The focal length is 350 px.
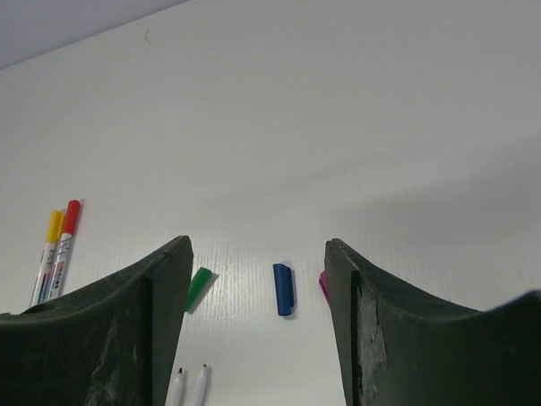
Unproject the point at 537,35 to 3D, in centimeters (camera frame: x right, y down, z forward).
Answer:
(24.4, -15.3, 31.7)

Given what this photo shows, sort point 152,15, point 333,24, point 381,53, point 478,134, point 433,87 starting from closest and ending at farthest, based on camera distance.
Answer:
point 478,134 → point 433,87 → point 381,53 → point 333,24 → point 152,15

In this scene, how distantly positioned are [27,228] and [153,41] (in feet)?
1.030

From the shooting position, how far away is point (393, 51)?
364mm

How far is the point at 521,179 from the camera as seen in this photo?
267mm

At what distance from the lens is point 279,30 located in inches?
17.27

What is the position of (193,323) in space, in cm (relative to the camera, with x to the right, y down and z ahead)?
(-6.7, 10.4, 30.5)

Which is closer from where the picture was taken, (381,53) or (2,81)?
(381,53)

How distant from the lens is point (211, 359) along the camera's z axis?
0.286m

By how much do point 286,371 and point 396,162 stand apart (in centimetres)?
19.5

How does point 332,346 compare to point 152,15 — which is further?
point 152,15

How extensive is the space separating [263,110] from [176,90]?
5.47 inches

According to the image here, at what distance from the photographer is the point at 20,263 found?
1.346 ft

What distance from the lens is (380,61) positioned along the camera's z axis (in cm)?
36.5

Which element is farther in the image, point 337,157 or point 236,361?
point 337,157

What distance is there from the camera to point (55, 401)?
0.203ft

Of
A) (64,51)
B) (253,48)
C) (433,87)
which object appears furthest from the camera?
(64,51)

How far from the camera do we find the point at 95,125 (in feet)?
1.569

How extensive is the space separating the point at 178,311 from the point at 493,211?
0.246m

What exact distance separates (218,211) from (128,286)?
0.257 m

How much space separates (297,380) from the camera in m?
0.258

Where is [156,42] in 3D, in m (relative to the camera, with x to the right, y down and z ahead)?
(-0.169, -0.237, 0.519)

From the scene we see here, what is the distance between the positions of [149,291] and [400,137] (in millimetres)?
279
